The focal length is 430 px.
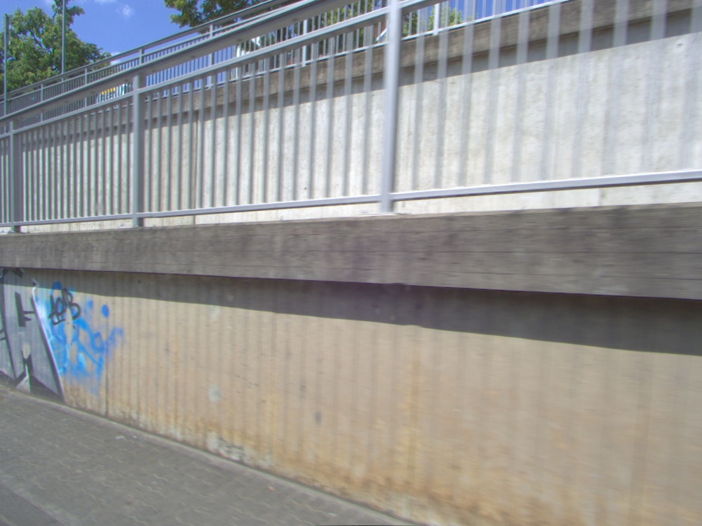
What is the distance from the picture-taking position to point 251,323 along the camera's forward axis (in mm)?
2856

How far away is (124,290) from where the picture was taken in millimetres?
3702

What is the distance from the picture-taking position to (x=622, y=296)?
5.33 feet

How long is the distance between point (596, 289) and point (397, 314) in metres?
0.95

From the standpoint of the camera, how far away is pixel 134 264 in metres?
3.41

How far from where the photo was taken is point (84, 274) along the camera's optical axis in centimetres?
406

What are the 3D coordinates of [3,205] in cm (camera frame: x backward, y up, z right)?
(-529, 66, -415)

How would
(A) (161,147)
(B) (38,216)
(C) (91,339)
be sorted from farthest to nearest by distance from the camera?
(B) (38,216) → (C) (91,339) → (A) (161,147)

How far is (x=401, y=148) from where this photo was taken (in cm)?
221

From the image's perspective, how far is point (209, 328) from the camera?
3.10 metres

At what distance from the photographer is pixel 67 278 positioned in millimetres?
4252

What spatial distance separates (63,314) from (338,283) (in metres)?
3.31

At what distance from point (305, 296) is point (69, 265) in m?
2.70

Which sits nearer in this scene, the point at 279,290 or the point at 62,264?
the point at 279,290

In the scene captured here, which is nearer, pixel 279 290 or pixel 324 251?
pixel 324 251

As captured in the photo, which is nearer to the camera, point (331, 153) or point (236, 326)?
point (331, 153)

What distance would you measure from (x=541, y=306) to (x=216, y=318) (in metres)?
2.15

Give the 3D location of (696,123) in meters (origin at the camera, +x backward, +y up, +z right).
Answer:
(-1.62, 0.51, 1.32)

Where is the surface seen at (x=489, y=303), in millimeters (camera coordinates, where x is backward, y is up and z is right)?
(-2009, -187, 653)

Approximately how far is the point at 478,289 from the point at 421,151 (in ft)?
2.63

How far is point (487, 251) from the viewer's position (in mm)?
1921

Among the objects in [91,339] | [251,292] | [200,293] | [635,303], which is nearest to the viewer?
[635,303]

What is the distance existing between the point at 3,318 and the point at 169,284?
10.5ft
